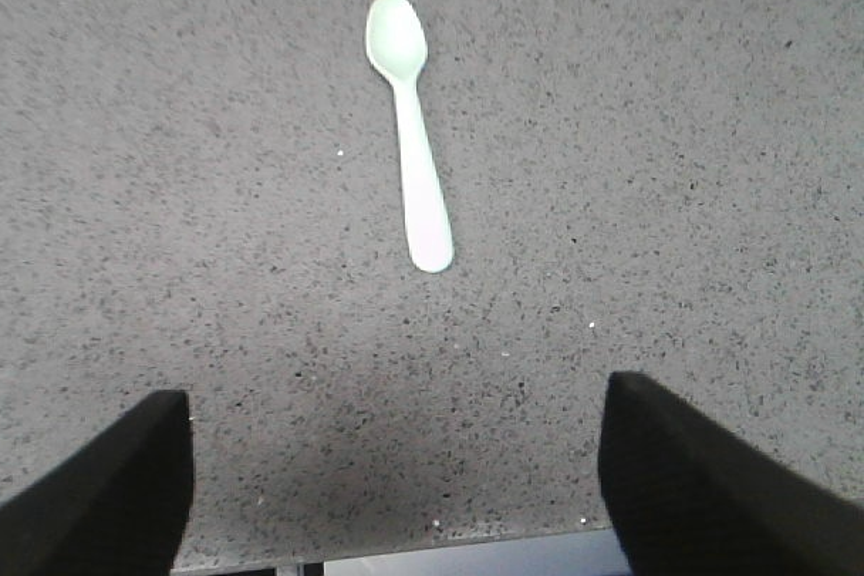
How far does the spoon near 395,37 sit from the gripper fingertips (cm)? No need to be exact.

29cm

